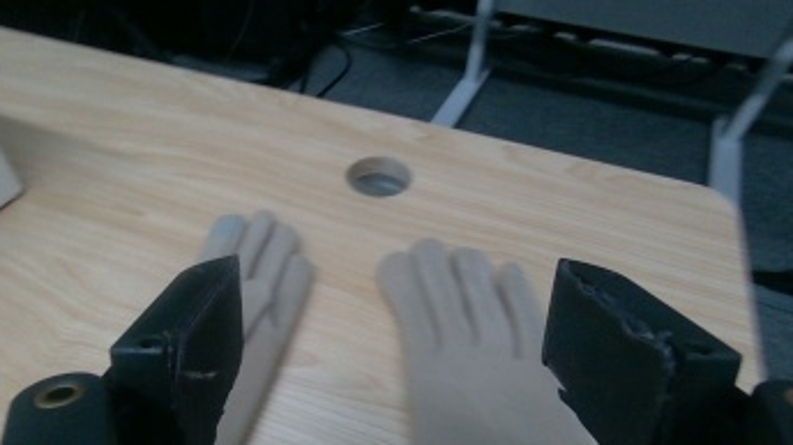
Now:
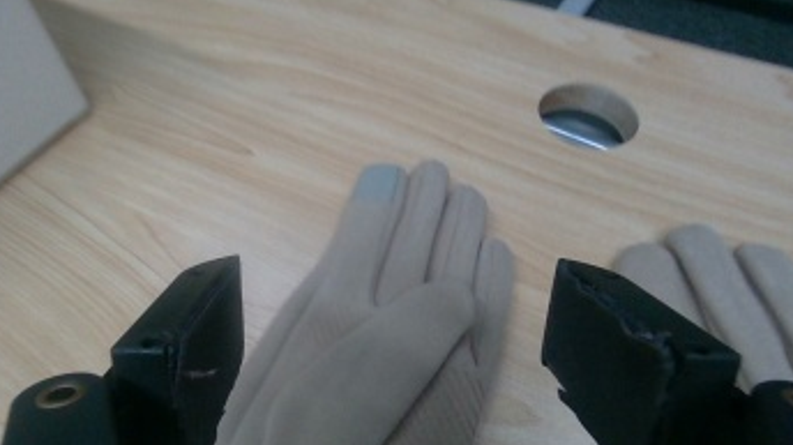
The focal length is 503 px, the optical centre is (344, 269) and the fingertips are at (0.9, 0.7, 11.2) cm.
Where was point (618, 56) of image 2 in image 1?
[405, 137]
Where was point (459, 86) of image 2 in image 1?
[294, 162]
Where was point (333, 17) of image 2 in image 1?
[209, 120]
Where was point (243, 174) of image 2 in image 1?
[136, 228]
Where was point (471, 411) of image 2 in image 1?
[271, 357]
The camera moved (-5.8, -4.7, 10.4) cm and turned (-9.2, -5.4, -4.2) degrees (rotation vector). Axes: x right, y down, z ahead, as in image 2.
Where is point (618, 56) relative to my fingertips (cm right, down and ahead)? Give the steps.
In image 1: (405, 137)
Lens distortion: small
With the camera's turn undone = (405, 137) rotated by (9.2, 5.4, 4.2) degrees = (472, 50)
Disparity in x = 472 − 618 = -146 px
Pixels from centre = 472 − 344 = 128 px
Depth = (focal length × move right − pixels from centre × move ahead) ÷ disparity = (503 × (-5.8) − 128 × 10.4) ÷ (-146) = (-2917.4 − 1331.2) ÷ (-146) = -4248.6 ÷ (-146) = 29.1 cm
Right of the camera ≈ 16.0 cm
Down from the camera ≈ -12.4 cm
Offset = (right, down, depth) − fingertips = (16.0, -12.4, 29.1) − (0.9, 0.7, 11.2) = (15.1, -13.1, 17.9) cm
Between the fingers? no
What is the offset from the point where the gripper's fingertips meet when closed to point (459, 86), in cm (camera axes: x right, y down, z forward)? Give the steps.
In image 1: (294, 162)
Lens distortion: small
With the camera's turn undone = (294, 162) rotated by (9.2, 5.4, 4.2) degrees = (352, 73)
Disparity in x = 352 − 459 = -107 px
Pixels from centre = 352 − 344 = 8 px
Depth = (focal length × move right − pixels from centre × move ahead) ÷ disparity = (503 × (-5.8) − 8 × 10.4) ÷ (-107) = (-2917.4 − 83.2) ÷ (-107) = -3000.6 ÷ (-107) = 28.0 cm
Right of the camera = (x − centre x) × depth ÷ focal length = (459 − 344) × 28.0 ÷ 503 = 6.4 cm
Down from the camera = (y − centre y) × depth ÷ focal length = (86 − 269) × 28.0 ÷ 503 = -10.2 cm
Offset = (right, down, depth) − fingertips = (6.4, -10.2, 28.0) − (0.9, 0.7, 11.2) = (5.5, -10.9, 16.8) cm
Between the fingers? no
